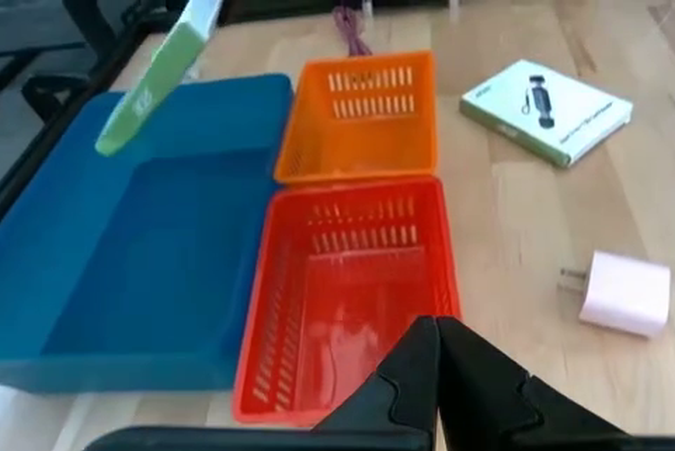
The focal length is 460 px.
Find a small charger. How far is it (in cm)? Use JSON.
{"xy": [626, 281], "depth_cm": 26.0}
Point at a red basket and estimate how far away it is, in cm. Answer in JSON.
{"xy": [355, 264], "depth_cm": 32.3}
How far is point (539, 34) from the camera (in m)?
0.48
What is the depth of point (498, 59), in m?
0.46
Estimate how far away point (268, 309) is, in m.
0.26
